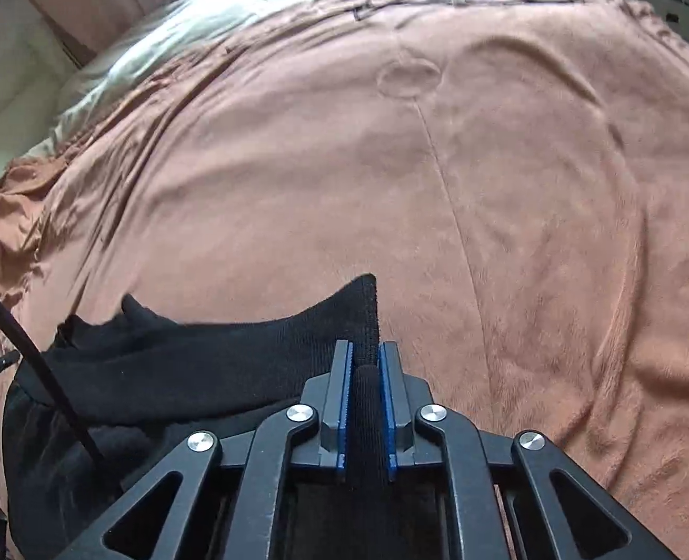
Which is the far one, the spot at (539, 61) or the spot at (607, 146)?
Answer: I think the spot at (539, 61).
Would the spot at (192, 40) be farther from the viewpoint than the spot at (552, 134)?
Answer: Yes
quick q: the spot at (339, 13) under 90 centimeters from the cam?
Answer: Yes
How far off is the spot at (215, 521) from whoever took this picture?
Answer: 5.7 centimeters.
